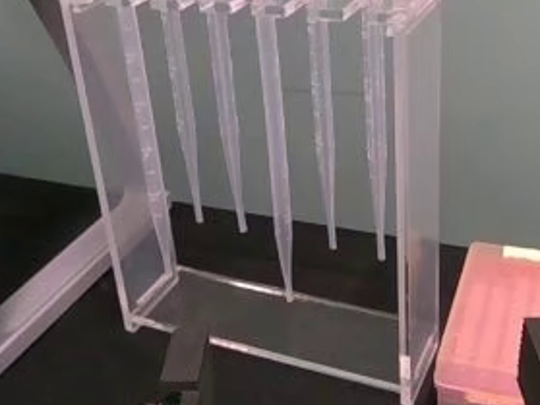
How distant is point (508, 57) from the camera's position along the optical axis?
66.4cm

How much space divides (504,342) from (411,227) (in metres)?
0.06

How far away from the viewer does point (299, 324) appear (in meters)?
0.39

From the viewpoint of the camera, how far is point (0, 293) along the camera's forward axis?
17.87 inches

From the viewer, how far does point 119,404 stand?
0.37 m

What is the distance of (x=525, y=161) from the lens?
0.71 meters

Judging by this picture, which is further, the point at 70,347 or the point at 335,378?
the point at 70,347

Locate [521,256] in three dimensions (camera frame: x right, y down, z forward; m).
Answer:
(0.113, 0.024, 0.342)

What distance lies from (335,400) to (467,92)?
1.377 ft

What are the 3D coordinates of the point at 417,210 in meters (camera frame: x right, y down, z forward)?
(0.060, 0.003, 0.311)

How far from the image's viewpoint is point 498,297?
322 mm

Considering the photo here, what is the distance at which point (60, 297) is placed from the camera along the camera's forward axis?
16.67 inches

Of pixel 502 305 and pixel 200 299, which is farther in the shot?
pixel 200 299

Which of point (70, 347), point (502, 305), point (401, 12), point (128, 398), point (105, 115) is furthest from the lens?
point (70, 347)

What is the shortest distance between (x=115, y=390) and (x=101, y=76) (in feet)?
0.49

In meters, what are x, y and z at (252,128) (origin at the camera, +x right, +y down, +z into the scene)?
(-0.018, -0.080, 0.815)

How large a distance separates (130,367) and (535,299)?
0.645 feet

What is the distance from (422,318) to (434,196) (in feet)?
0.19

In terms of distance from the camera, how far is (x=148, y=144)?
1.198 feet

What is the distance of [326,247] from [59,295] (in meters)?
0.15

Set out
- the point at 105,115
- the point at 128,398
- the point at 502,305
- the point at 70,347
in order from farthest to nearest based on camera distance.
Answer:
the point at 70,347
the point at 128,398
the point at 105,115
the point at 502,305

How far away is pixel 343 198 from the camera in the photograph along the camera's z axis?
0.80 metres
